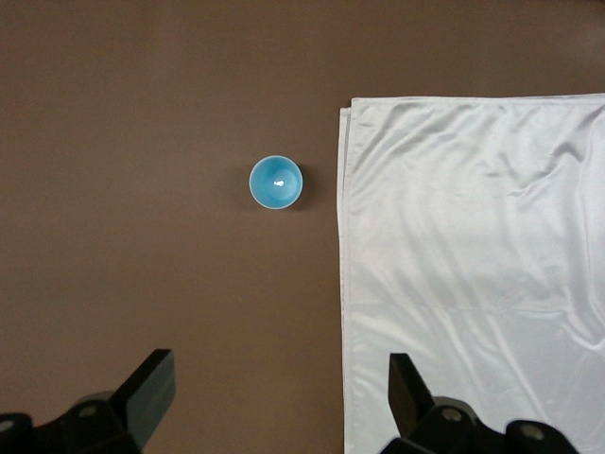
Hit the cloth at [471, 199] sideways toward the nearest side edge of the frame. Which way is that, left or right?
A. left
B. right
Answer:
B. right
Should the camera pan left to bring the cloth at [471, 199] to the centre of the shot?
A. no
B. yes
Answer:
A. no
